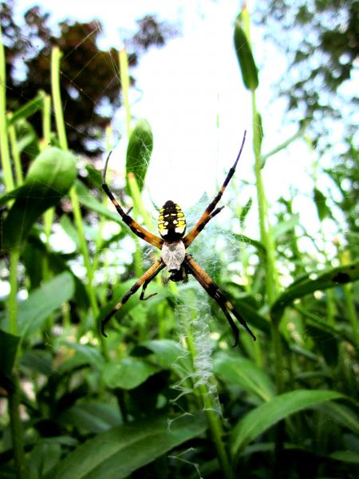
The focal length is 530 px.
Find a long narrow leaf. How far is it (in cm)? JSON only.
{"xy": [127, 448], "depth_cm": 21.3}
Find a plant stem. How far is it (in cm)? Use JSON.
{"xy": [72, 190], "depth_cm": 27.6}
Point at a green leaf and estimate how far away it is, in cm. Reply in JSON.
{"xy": [275, 413], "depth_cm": 20.8}
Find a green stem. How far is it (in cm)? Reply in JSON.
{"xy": [263, 212], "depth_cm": 23.8}
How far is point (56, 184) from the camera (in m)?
0.23
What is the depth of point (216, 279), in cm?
29.8
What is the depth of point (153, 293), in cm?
24.9
